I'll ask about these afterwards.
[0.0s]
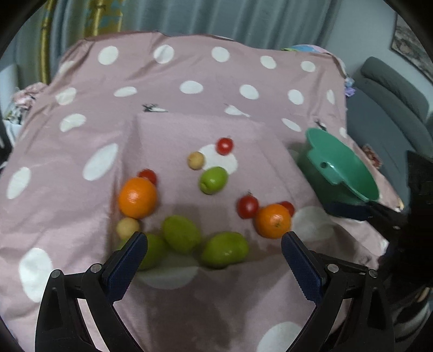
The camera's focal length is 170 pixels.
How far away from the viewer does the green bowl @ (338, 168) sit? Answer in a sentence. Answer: That's 0.335 metres.
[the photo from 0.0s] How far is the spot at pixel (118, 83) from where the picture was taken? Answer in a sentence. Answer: It's about 0.388 metres away.
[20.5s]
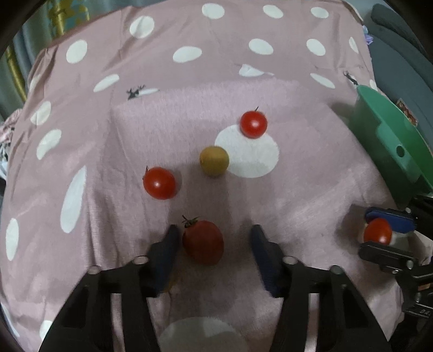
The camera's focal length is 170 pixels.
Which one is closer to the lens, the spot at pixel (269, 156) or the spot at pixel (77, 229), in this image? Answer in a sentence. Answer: The spot at pixel (77, 229) is the nearer one.
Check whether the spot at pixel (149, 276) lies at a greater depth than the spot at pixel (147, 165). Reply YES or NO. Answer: NO.
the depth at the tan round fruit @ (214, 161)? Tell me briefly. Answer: 0.138 metres from the camera.
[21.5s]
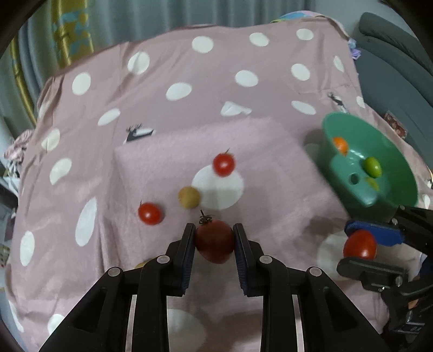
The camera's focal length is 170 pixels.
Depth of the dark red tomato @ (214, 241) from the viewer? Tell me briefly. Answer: 0.102 metres.
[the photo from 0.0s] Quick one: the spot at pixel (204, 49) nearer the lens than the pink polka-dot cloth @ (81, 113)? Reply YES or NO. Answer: NO.
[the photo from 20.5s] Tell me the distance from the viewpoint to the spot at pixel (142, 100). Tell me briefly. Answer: Roughly 0.173 metres from the viewpoint.
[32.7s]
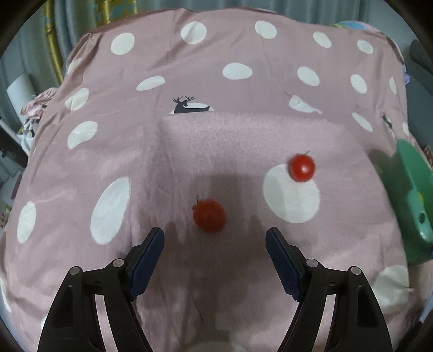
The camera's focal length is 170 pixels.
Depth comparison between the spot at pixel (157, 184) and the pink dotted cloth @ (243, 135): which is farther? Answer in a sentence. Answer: That would be the pink dotted cloth @ (243, 135).
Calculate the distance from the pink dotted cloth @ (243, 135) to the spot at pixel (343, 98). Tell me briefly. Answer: Around 0.377 metres.
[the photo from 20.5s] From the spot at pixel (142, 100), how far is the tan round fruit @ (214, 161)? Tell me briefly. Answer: Around 0.129 metres.
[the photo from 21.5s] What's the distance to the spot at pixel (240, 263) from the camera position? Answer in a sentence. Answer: I'd say 0.084 metres.
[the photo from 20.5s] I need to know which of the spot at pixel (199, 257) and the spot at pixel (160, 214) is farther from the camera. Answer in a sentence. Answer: I'd go with the spot at pixel (160, 214).
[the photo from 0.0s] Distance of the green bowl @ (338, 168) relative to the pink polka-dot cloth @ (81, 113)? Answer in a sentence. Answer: The distance is about 0.648 metres.
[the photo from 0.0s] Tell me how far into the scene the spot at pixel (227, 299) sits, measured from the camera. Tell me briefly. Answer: Depth: 0.123 metres.
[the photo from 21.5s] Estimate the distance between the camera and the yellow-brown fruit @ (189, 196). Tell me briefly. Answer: 0.189 metres.
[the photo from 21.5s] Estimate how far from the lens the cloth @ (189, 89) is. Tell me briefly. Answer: Roughly 0.383 metres from the viewpoint.
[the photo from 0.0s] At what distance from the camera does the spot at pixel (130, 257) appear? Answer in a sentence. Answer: It's roughly 0.080 metres from the lens.
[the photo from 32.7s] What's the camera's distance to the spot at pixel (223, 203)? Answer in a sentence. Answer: It's 0.158 metres away.
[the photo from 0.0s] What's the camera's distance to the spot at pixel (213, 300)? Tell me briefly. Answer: Depth: 0.119 metres.
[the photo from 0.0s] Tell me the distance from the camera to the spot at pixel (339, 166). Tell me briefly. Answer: Looks like 0.333 metres.
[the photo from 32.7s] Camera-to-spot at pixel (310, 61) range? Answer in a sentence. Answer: It's about 0.320 metres away.
